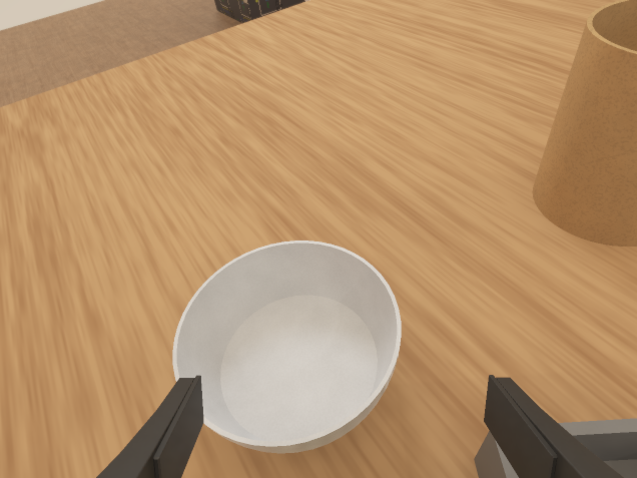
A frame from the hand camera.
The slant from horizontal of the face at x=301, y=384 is 0°.
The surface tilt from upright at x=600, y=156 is 0°.
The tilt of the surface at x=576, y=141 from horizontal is 89°.
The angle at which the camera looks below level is 46°.
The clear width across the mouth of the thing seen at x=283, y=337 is 9.7cm.
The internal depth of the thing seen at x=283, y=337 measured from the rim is 3.4cm.
